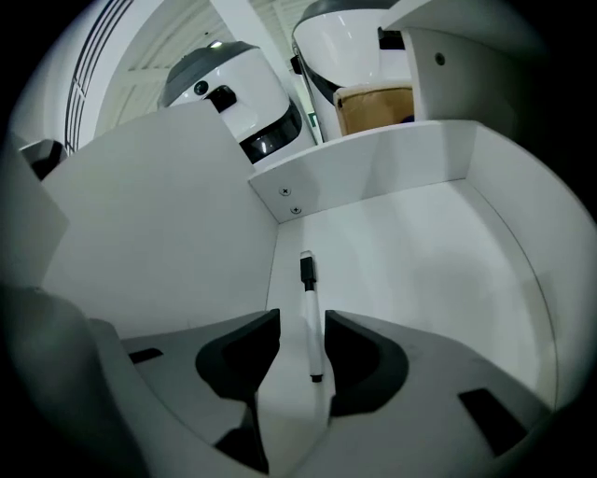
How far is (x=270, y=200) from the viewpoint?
0.183m

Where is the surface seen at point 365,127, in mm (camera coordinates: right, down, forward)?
(123, -216, 203)

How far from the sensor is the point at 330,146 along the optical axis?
12.7 centimetres

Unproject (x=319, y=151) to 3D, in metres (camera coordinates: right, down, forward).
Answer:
(0.021, -0.097, 0.133)

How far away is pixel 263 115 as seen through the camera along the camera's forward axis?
1.306 ft

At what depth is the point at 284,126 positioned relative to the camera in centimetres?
45.1

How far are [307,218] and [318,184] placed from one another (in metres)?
0.053

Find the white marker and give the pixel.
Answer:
(309, 314)

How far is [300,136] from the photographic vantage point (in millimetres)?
499

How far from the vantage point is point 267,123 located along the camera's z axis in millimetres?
422

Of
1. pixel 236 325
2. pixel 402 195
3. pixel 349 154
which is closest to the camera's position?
pixel 236 325

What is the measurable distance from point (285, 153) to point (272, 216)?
17.44 inches

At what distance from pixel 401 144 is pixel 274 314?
0.679 feet

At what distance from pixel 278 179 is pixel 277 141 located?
457mm

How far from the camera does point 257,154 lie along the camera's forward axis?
0.496 meters

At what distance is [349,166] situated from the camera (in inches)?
5.61

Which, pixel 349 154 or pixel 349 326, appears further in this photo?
pixel 349 154

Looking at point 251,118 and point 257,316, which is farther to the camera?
point 251,118
